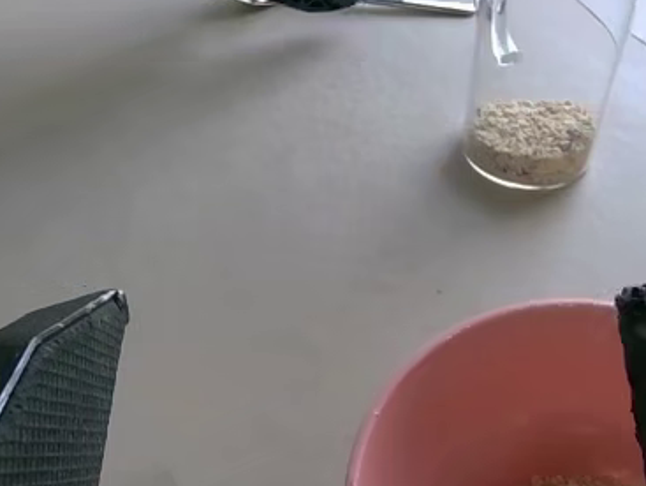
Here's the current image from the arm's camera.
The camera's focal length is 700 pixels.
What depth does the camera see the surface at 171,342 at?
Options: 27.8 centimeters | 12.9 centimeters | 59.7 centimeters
27.8 centimeters

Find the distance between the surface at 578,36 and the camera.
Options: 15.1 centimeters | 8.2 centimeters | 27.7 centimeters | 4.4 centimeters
27.7 centimeters

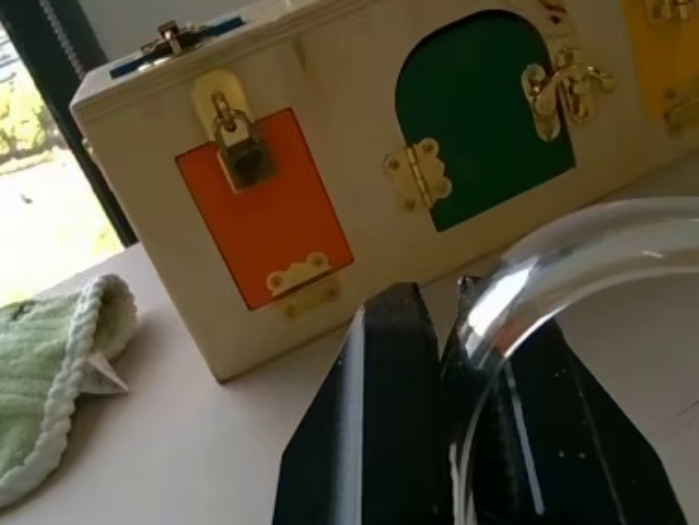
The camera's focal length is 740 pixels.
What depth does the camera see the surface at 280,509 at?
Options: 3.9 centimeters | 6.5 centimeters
6.5 centimeters

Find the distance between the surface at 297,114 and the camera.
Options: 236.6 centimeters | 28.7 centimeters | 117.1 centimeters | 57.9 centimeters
28.7 centimeters

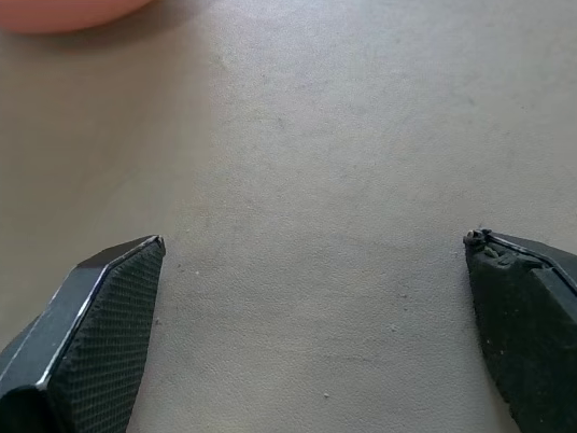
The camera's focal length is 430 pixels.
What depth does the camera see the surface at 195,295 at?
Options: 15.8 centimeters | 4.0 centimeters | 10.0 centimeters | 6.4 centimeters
10.0 centimeters

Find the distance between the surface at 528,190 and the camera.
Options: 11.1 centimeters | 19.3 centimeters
11.1 centimeters

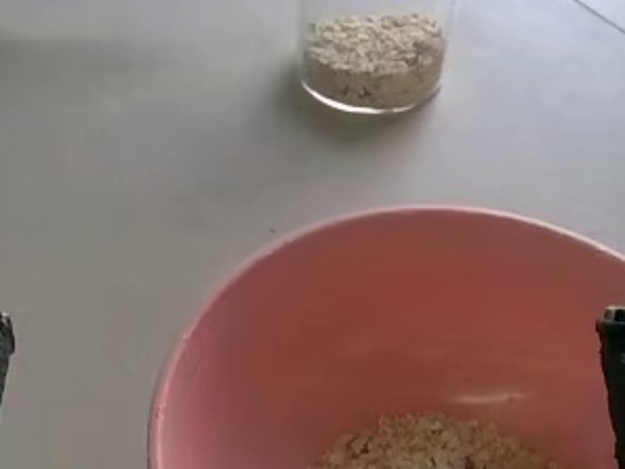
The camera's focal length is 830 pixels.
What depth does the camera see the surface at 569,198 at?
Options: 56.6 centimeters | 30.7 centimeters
30.7 centimeters

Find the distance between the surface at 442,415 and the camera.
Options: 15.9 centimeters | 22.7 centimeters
22.7 centimeters

